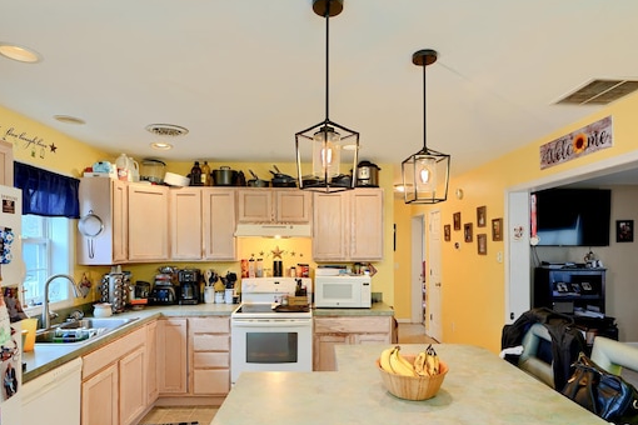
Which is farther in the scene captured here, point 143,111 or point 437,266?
point 437,266

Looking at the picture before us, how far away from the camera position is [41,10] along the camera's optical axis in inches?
59.3

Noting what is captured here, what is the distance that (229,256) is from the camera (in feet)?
12.6

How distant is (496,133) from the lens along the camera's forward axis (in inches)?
123

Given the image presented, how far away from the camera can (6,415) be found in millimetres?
1494

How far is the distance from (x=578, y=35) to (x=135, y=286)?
391cm

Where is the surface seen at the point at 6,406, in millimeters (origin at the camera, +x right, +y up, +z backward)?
(-1257, -785, -1493)

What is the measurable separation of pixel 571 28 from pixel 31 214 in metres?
3.50

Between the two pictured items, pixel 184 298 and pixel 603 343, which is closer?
pixel 603 343

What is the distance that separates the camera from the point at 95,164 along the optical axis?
337 cm

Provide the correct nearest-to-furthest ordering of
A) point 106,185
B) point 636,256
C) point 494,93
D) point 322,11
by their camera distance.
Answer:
point 322,11, point 494,93, point 106,185, point 636,256

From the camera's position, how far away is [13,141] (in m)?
2.63

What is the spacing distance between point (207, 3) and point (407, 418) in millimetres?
1671

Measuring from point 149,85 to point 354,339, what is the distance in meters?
2.67

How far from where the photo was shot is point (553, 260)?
5384 millimetres

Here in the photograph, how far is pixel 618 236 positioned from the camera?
5.47 meters

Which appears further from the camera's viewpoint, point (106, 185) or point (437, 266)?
point (437, 266)

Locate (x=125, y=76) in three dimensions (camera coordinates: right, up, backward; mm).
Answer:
(-1044, 729, -2085)

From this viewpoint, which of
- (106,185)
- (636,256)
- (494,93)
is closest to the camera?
(494,93)

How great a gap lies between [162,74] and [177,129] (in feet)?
3.29

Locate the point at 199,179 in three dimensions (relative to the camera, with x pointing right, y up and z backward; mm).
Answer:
(-1230, 335, -3924)

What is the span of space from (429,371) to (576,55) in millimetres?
1639

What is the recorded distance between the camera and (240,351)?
337 centimetres
